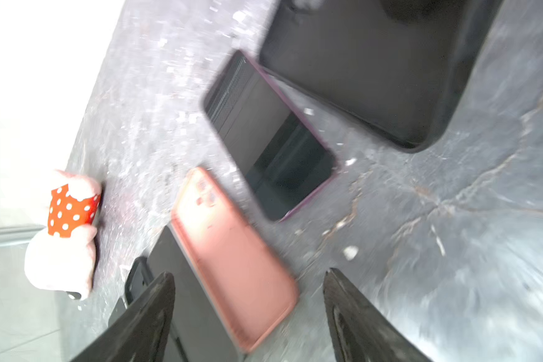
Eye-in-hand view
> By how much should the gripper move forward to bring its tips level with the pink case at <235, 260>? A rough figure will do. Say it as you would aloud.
seventy-one millimetres
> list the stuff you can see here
a phone, a pink phone case, a flat dark item next to it, a black tray-like object, a white figure with red polka dots, and two dark gripper fingers.
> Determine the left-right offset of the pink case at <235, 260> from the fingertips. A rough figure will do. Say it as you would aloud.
left by twelve millimetres
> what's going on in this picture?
a gripper is held over a shiny grey marbled surface with a dark-screened phone, a pink phone case and a few other things lying on it.
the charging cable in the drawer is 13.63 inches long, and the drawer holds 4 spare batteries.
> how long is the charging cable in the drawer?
the charging cable is 13.63 inches long.
